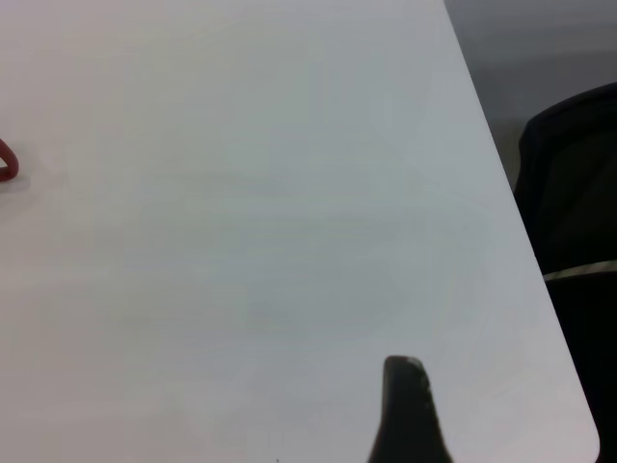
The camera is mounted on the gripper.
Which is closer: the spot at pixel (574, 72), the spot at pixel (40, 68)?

the spot at pixel (40, 68)

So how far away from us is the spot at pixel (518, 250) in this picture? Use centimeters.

55.7 centimetres

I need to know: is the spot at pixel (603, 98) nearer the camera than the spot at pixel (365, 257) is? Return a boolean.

false

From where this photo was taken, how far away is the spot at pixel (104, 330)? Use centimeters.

48.7 centimetres

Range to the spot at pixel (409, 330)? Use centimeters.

50.6 centimetres

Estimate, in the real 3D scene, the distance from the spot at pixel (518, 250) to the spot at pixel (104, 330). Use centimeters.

37.9 centimetres

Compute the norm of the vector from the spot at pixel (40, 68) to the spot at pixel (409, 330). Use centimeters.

47.3 centimetres

